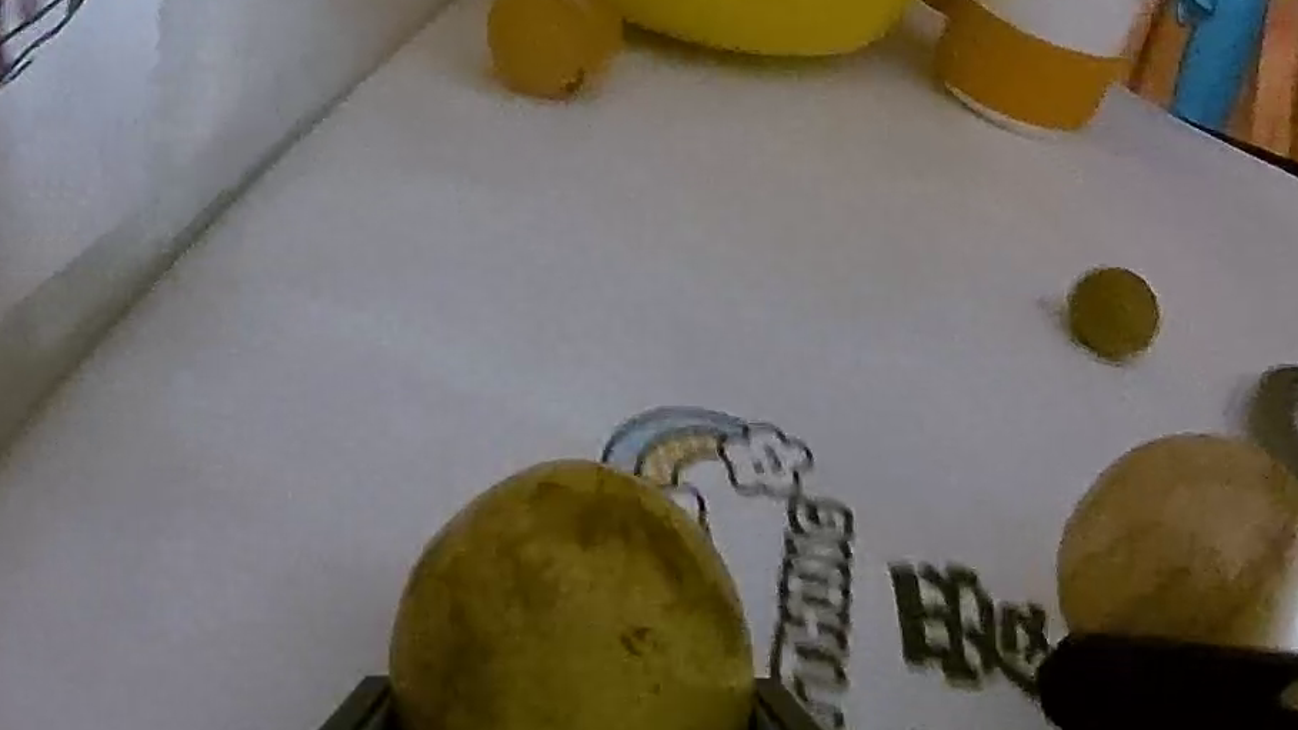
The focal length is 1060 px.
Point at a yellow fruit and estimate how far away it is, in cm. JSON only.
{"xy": [556, 39], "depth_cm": 33.4}
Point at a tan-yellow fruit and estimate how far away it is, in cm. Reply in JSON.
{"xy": [571, 639], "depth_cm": 12.8}
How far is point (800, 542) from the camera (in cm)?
21.9
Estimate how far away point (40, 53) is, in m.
0.158
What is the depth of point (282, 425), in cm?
21.7
